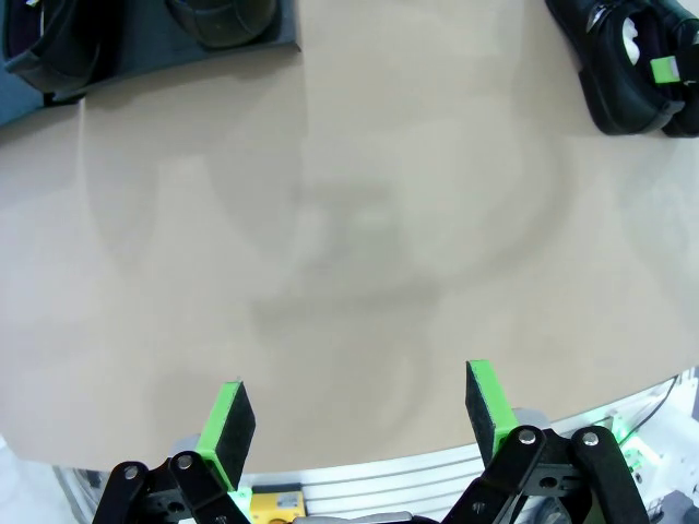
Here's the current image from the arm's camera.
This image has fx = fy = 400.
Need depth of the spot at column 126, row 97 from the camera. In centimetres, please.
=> 31.0
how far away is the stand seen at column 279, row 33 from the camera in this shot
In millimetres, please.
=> 256
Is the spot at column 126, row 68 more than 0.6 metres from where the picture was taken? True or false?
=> False.
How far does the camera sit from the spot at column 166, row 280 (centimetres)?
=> 33.4
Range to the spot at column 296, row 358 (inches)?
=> 13.8
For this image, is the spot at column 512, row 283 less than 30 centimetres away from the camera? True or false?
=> False.
